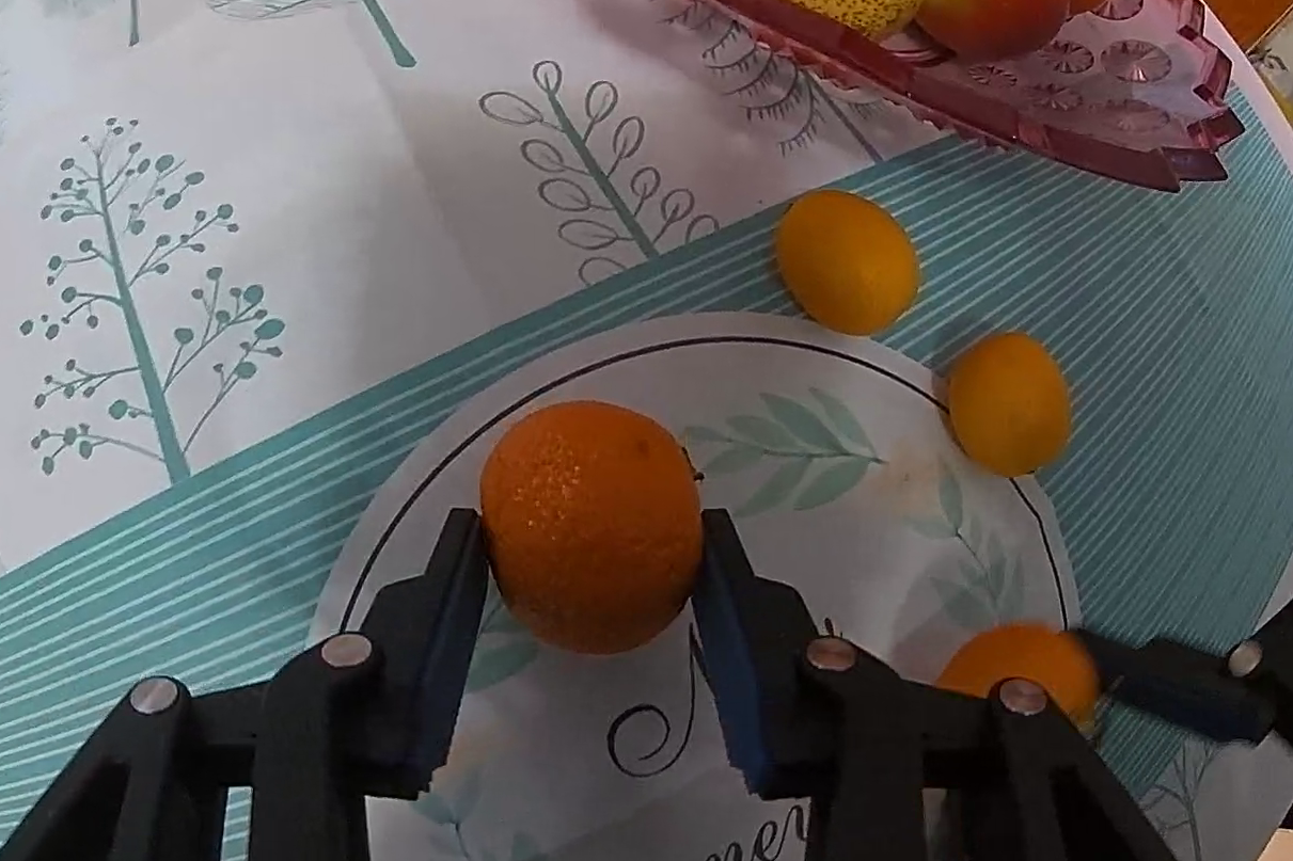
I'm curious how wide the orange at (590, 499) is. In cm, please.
The orange at (590, 499) has a width of 3.5 cm.

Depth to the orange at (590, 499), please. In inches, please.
The camera is separated from the orange at (590, 499) by 3.9 in.

